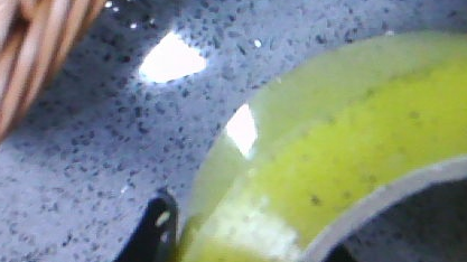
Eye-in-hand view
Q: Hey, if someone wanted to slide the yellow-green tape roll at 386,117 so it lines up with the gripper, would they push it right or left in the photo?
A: Left.
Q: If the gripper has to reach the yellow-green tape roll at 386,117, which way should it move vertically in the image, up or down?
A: Up.
